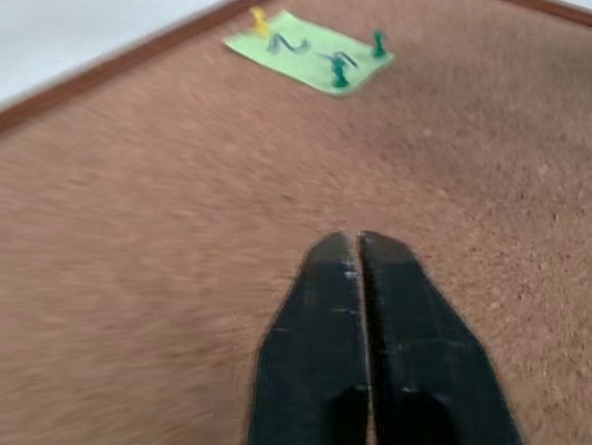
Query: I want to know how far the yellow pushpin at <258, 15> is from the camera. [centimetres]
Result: 27.3cm.
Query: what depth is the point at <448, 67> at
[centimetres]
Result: 23.6cm.
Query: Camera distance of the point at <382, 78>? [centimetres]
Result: 22.9cm.
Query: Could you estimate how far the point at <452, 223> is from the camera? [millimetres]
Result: 169mm.
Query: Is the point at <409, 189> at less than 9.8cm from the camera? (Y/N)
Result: N.
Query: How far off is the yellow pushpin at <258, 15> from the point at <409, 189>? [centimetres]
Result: 15.9cm.
